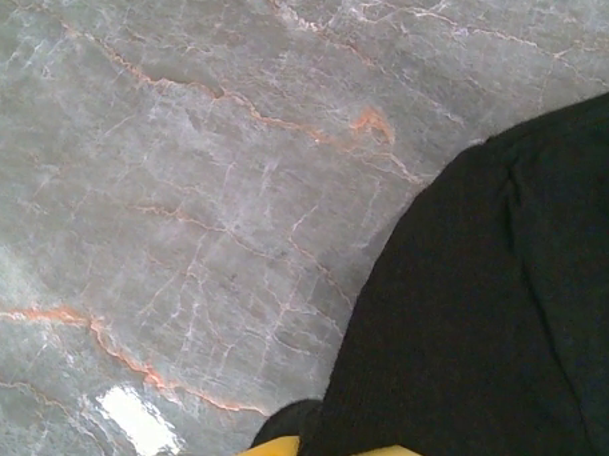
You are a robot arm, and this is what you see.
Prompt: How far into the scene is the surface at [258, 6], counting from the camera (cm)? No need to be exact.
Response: 24 centimetres

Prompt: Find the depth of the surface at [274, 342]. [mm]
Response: 228 millimetres

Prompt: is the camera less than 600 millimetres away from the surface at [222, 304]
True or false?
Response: true

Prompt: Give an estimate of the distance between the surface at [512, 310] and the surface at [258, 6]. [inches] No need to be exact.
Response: 7 inches

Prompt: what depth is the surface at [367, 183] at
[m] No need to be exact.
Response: 0.23 metres

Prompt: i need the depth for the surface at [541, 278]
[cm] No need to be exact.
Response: 22 centimetres

